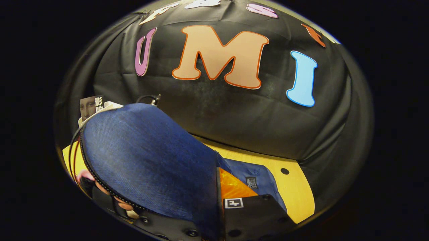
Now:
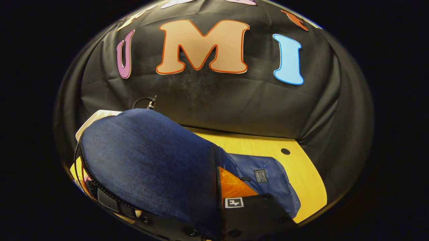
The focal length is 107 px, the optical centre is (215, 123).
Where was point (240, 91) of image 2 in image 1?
[250, 107]
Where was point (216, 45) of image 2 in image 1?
[233, 57]
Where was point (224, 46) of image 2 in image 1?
[241, 59]
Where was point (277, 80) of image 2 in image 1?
[288, 100]
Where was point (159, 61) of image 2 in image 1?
[176, 64]
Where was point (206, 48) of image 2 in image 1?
[224, 58]
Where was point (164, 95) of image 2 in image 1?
[174, 99]
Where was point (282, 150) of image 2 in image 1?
[282, 169]
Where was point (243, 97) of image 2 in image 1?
[253, 113]
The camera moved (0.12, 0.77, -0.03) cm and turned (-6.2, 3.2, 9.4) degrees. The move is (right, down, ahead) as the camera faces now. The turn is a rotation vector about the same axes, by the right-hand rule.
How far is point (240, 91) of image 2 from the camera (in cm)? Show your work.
Match in image 1: (250, 107)
Lens distortion: too large to triangulate
Depth ≈ 40.2 cm
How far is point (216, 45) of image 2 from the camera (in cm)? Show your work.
Match in image 1: (233, 57)
Lens distortion: too large to triangulate
Depth ≈ 29.9 cm
